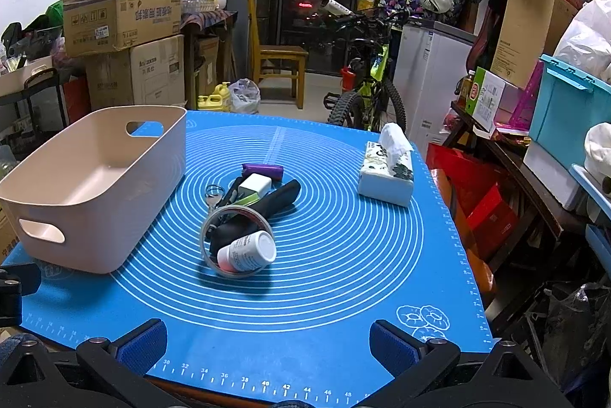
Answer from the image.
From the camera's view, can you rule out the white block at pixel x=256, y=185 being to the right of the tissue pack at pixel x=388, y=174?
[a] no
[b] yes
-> b
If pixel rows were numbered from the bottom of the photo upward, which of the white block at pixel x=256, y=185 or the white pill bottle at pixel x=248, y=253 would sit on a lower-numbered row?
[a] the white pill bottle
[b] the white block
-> a
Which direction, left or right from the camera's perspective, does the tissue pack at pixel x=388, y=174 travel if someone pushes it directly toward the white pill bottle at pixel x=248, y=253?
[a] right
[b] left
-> b
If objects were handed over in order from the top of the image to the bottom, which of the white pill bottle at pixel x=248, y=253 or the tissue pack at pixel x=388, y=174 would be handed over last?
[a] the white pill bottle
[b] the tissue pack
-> a
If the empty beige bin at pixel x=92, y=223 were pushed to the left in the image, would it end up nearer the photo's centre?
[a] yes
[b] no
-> b
